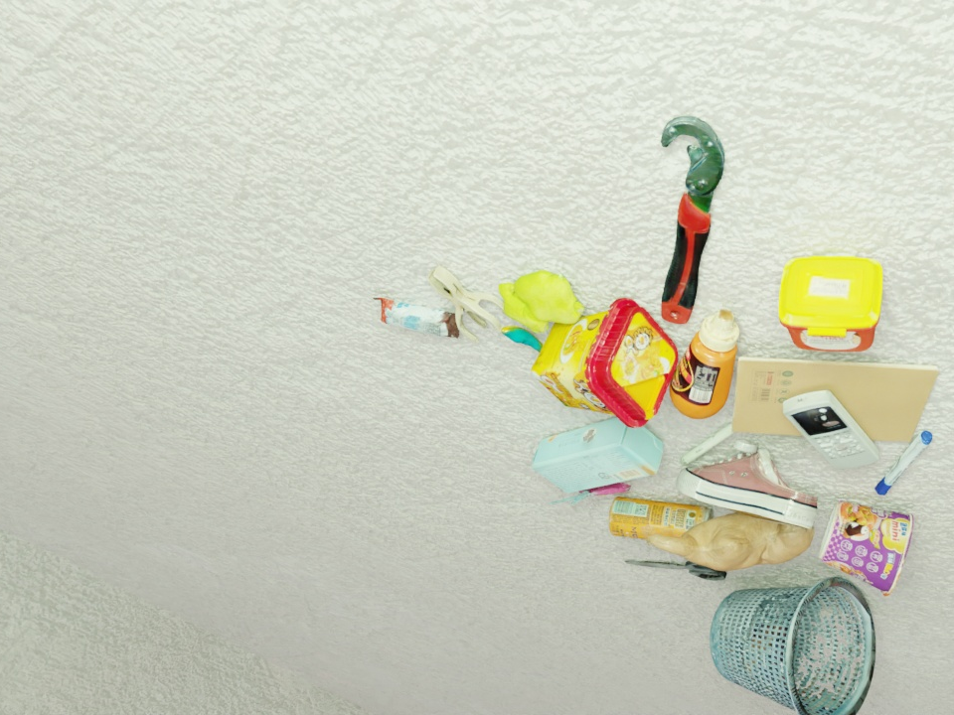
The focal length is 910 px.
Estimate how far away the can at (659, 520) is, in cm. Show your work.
Endpoints: (610, 507), (710, 518)
Physical span: about 14.6 cm
Apparent span = sqrt((710 - 610)^2 + (518 - 507)^2) = 101 px
Distance = focal length * physical span / apparent span = 910 * 14.6 / 101 = 131.5 cm
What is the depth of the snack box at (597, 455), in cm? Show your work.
Endpoints: (532, 467), (661, 441)
Physical span: about 17.7 cm
Apparent span = sqrt((661 - 532)^2 + (467 - 441)^2) = 132 px
Distance = focal length * physical span / apparent span = 910 * 17.7 / 132 = 122.0 cm
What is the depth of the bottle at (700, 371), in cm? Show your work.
Endpoints: (722, 309), (699, 418)
Physical span: about 12.1 cm
Apparent span = sqrt((722 - 699)^2 + (418 - 309)^2) = 111 px
Distance = focal length * physical span / apparent span = 910 * 12.1 / 111 = 99.2 cm
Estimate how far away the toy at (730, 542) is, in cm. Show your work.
Endpoints: (668, 551), (812, 529)
Physical span: about 19.5 cm
Apparent span = sqrt((812 - 668)^2 + (551 - 529)^2) = 146 px
Distance = focal length * physical span / apparent span = 910 * 19.5 / 146 = 121.5 cm
